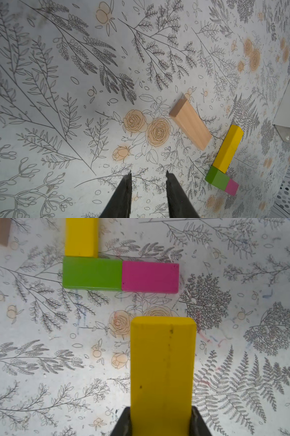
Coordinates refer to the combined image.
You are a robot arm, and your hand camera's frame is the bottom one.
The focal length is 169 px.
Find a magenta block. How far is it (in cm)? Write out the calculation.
Location: (150, 278)
Opposite edges: (121, 275), (179, 278)
Size in the image = sqrt((179 - 121)**2 + (278 - 275)**2) = 58 px
Real size ~ 6.0 cm
Distance from the camera = focal length * real size / size in the image = 169 * 6.0 / 58 = 17.5 cm
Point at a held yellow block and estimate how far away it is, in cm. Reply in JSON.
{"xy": [163, 364], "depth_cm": 7.5}
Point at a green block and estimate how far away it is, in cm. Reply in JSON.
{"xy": [92, 273], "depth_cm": 17.3}
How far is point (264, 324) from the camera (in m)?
0.199
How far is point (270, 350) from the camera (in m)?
0.200
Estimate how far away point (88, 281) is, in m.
0.173
